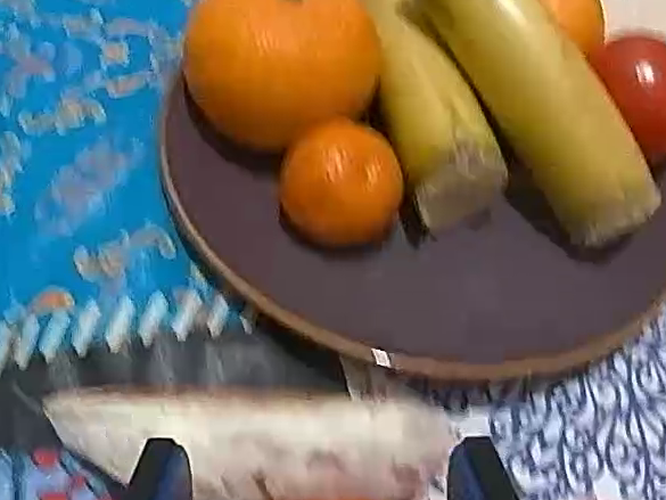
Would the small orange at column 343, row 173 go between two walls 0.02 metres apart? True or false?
False
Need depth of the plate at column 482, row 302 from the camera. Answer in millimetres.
220 millimetres
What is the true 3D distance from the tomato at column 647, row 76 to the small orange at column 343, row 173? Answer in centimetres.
11.8 centimetres
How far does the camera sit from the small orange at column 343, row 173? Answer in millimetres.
205 millimetres
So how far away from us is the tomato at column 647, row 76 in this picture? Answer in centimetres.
22.3 centimetres
